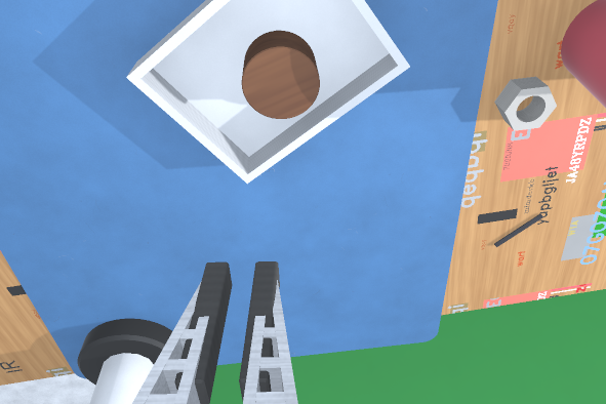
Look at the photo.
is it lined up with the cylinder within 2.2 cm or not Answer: Yes.
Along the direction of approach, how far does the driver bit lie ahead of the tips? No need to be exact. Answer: 21 cm more.
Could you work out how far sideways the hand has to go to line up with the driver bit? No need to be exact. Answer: About 20 cm to the right.
